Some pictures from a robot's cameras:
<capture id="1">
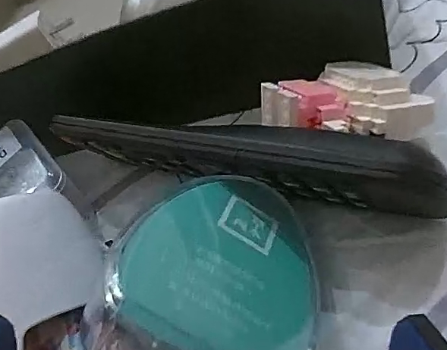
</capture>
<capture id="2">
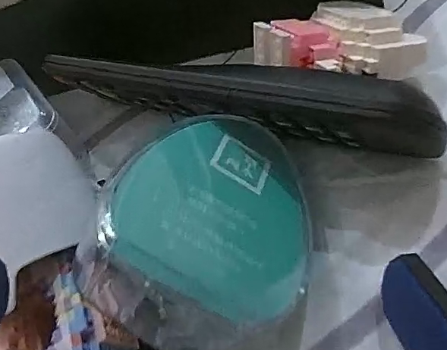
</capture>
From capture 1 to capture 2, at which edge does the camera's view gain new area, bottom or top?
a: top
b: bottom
b
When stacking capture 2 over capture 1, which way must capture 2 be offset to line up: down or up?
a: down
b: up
a
